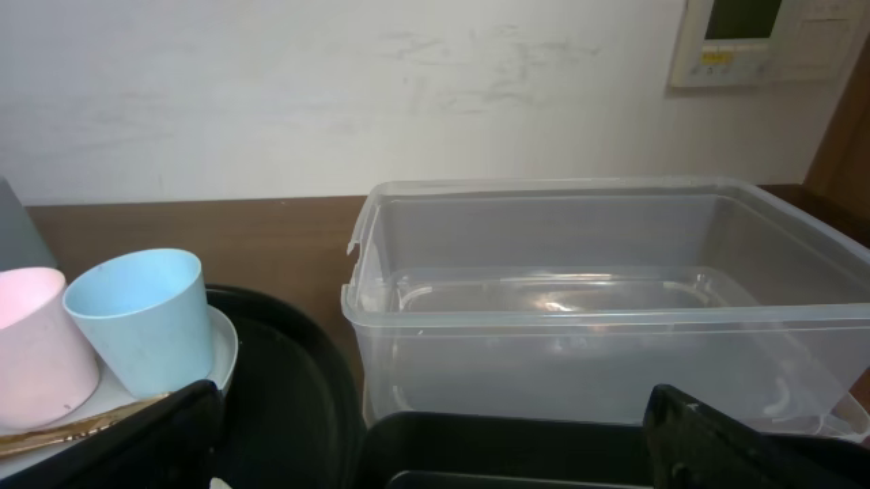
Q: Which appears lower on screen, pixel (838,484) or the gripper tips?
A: pixel (838,484)
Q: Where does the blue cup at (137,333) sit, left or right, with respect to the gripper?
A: left
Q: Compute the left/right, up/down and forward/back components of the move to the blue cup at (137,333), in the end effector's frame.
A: left by 171 millimetres, down by 81 millimetres, forward by 136 millimetres
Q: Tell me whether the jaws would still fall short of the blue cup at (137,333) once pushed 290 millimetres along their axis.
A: no
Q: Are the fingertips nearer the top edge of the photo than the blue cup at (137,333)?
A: no
